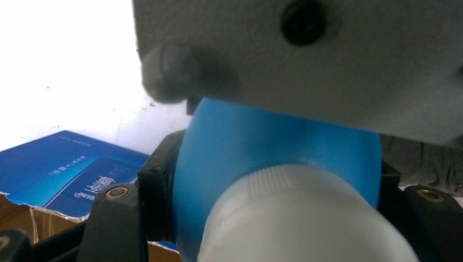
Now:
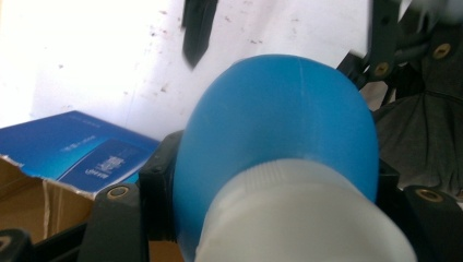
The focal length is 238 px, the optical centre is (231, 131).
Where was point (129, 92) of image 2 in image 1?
[118, 108]
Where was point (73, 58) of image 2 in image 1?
[60, 78]
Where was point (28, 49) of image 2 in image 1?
[15, 72]
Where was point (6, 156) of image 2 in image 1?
out of view
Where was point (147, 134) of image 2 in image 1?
[139, 150]
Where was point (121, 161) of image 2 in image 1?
[111, 180]
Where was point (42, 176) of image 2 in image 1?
[28, 203]
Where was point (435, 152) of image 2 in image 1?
[429, 149]
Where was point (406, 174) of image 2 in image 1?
[404, 172]
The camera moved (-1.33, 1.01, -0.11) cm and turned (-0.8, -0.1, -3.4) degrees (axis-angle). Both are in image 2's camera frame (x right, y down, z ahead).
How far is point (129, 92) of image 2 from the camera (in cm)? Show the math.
Match in image 1: (118, 108)
Lens distortion: small
Without the rotation = (118, 108) rotated by (0.8, 0.1, 3.4) degrees = (120, 98)
Parallax in x = 120 − 129 = -9 px, too small to triangulate
Depth ≈ 35.1 cm
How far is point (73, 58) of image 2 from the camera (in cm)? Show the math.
Match in image 1: (60, 78)
Lens distortion: small
Without the rotation = (60, 78) rotated by (0.8, 0.1, 3.4) degrees = (64, 64)
Parallax in x = 64 − 73 = -9 px, too small to triangulate
Depth ≈ 34.3 cm
